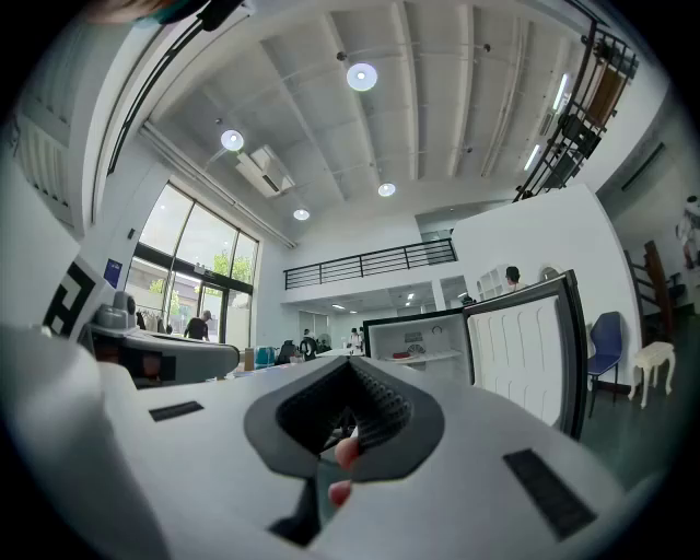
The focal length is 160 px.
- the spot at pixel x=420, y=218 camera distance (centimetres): 522.0
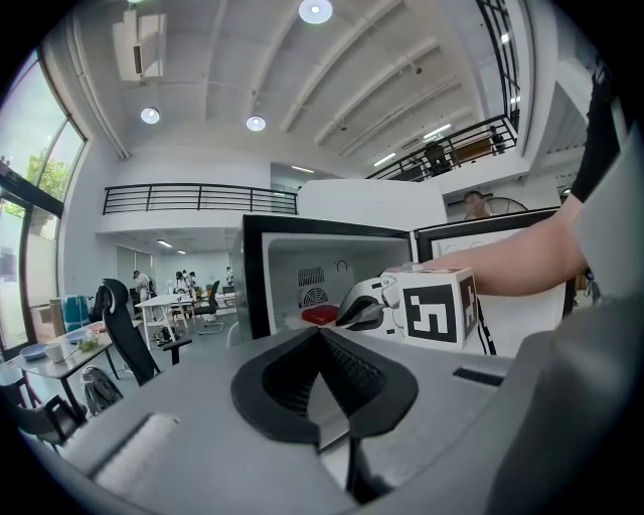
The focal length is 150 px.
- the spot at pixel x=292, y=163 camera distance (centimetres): 469.0
